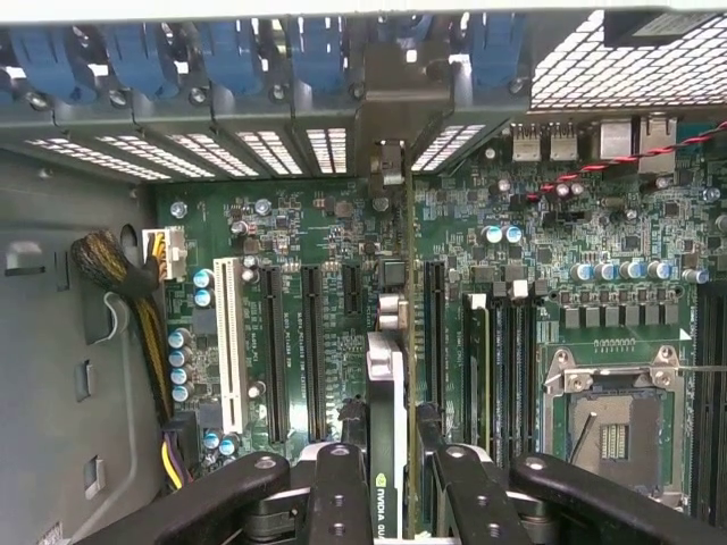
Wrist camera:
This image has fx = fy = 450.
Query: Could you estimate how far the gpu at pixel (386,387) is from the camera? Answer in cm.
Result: 14.0
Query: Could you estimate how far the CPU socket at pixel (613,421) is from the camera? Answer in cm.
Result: 23.4
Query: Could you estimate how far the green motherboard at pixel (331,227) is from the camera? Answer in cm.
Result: 22.6
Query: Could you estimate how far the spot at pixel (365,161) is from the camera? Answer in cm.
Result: 18.3
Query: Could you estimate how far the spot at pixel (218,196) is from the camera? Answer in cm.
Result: 22.3
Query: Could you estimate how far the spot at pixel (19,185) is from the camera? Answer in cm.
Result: 13.9
